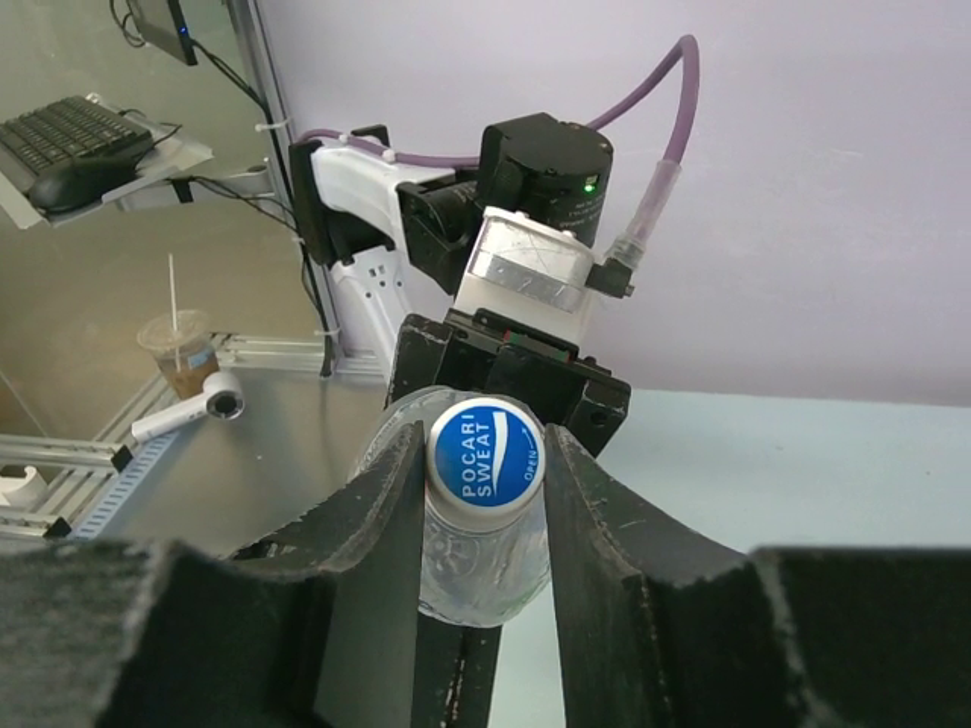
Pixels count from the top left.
### Tell me how far the end effector's fingertips are from the blue-white label near (487, 451). A rough figure will do. Tell me briefly.
Around 9 mm, I'd say.

